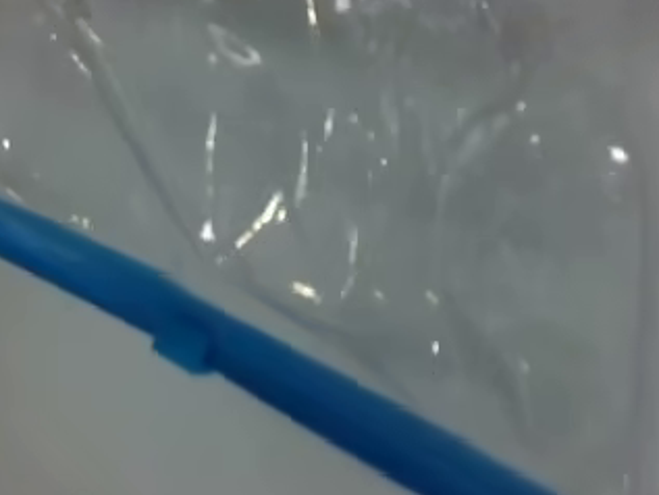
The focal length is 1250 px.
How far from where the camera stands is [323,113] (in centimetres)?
24.1

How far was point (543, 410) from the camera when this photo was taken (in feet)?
0.751

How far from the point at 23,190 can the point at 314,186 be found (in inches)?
3.51

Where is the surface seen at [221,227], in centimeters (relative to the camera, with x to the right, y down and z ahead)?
(-2.3, -0.4, 26.6)

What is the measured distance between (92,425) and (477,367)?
121mm

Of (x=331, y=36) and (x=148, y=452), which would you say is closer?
(x=331, y=36)

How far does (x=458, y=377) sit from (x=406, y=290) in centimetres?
1.9

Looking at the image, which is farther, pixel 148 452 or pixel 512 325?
pixel 148 452

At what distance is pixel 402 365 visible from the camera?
9.68 inches

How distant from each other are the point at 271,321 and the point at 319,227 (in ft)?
0.088

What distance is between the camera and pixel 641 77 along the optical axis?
0.659 ft

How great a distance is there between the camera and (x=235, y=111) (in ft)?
0.836

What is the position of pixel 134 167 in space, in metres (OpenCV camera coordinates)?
(-0.044, -0.018, 0.277)

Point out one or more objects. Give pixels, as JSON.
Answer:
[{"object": "small slider", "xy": [183, 346]}]

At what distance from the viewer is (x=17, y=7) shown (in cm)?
28.7

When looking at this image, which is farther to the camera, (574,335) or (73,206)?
(73,206)

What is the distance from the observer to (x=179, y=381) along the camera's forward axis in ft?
0.948

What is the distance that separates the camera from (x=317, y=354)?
10.18 inches
